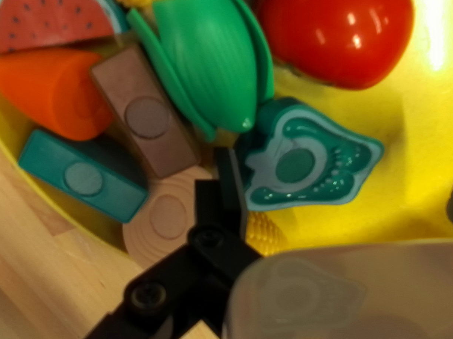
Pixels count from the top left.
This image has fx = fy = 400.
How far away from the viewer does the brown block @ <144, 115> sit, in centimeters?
14

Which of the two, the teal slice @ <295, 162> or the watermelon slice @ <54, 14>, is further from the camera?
teal slice

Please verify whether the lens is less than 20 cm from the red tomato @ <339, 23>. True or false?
true

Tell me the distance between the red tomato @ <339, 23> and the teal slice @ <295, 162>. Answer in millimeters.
54

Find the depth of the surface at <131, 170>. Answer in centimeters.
16

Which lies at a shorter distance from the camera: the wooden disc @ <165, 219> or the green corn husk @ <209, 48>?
green corn husk

